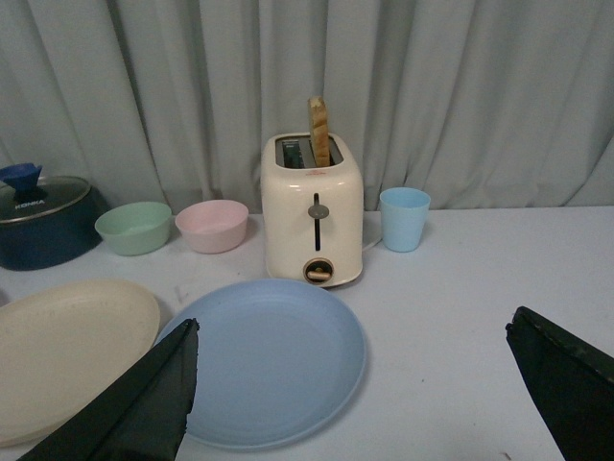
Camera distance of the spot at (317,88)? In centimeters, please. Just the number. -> 60.7
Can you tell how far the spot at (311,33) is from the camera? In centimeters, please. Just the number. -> 56.6
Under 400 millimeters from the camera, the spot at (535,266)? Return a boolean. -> False
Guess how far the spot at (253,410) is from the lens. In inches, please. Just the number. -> 14.6
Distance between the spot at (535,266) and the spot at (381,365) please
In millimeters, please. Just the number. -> 326
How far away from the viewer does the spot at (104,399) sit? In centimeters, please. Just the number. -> 7.4
